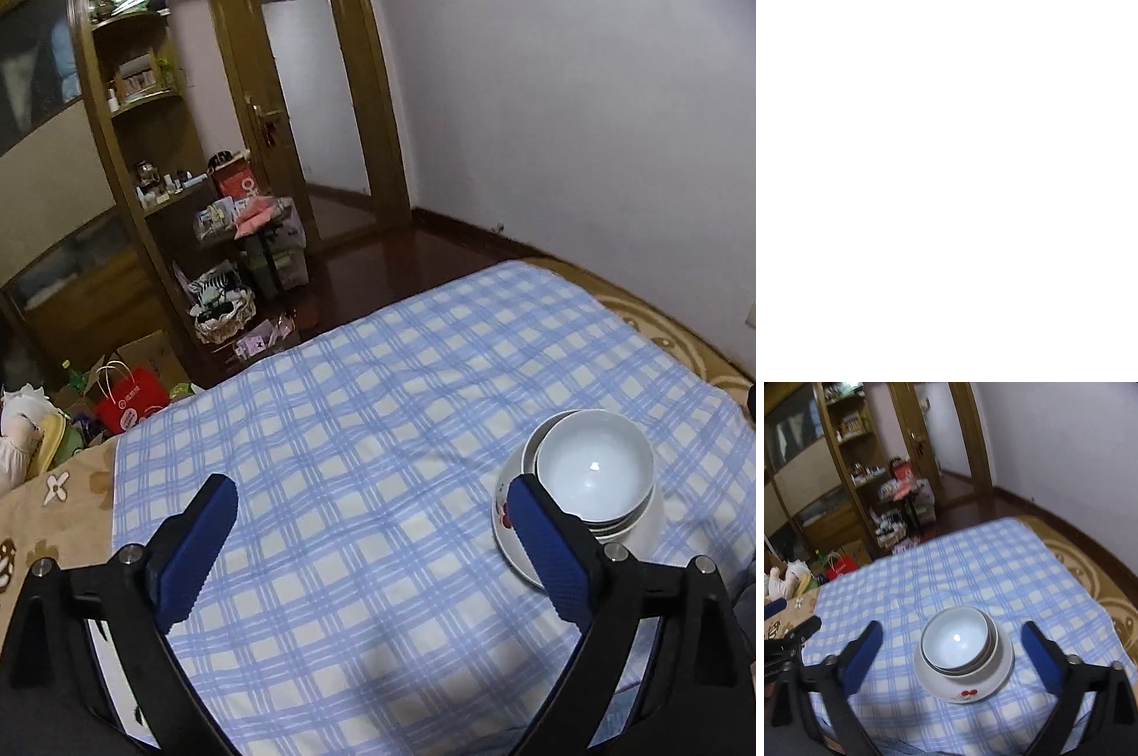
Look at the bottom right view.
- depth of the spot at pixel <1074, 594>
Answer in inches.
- Approx. 13.6 inches
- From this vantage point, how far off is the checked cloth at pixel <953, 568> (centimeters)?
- Approx. 52.8 centimeters
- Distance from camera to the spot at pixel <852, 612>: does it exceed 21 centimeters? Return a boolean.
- True
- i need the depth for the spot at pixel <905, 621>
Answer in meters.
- Approx. 0.421 meters
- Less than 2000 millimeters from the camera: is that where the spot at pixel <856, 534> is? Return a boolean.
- True
